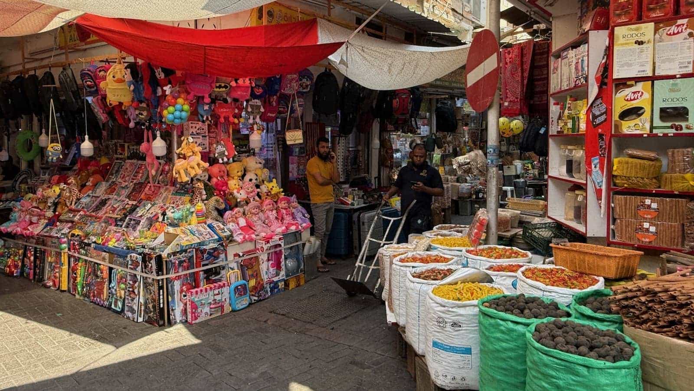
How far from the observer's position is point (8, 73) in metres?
9.42

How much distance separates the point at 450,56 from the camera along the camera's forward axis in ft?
21.4

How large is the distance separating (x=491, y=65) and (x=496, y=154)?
0.78 meters

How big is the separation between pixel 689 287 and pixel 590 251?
42.5 inches

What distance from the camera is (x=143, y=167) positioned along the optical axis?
22.6 ft

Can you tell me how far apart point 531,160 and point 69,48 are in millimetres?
12989

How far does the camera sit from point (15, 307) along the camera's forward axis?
605 centimetres

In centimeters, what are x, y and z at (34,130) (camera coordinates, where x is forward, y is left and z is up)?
(943, 592, 124)

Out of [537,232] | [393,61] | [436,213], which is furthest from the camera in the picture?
[436,213]

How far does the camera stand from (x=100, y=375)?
4.23 meters

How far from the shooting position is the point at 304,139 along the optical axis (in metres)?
8.65

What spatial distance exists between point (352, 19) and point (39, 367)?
6.60 metres

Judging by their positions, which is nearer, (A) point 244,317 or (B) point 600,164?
(B) point 600,164

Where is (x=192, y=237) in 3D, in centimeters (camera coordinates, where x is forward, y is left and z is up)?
(551, 171, -47)

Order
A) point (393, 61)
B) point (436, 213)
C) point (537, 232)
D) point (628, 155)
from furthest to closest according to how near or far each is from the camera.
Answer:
point (436, 213), point (393, 61), point (537, 232), point (628, 155)

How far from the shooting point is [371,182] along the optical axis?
10.3 metres

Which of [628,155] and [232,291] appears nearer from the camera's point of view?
[628,155]

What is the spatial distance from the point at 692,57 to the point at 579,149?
53.6 inches

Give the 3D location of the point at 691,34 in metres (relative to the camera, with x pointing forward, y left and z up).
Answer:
(3.65, -2.53, 1.18)

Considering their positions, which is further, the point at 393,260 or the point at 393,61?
the point at 393,61

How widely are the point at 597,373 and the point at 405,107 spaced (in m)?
7.55

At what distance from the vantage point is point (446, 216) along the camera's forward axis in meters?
10.3

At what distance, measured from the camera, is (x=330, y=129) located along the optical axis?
30.2 feet
